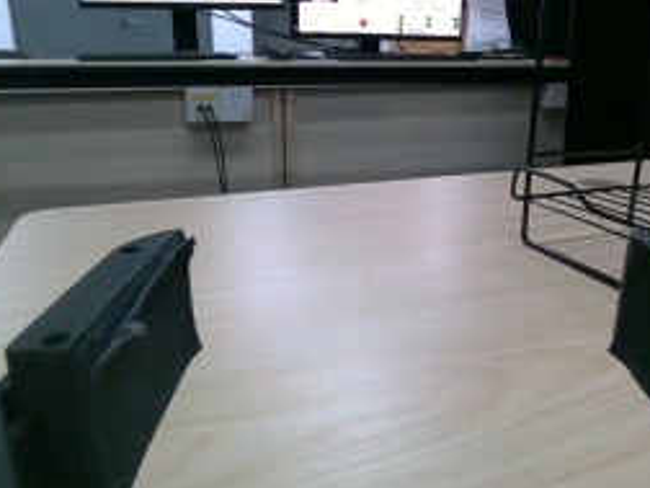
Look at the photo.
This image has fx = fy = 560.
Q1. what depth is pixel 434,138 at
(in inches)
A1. about 59.9 in

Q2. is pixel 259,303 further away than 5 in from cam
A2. yes

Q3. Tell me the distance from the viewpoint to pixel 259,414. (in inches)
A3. about 8.6 in

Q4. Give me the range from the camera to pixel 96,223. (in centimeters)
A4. about 44.2 cm

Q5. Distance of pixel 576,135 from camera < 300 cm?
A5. yes

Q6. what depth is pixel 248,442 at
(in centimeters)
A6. about 20.2 cm

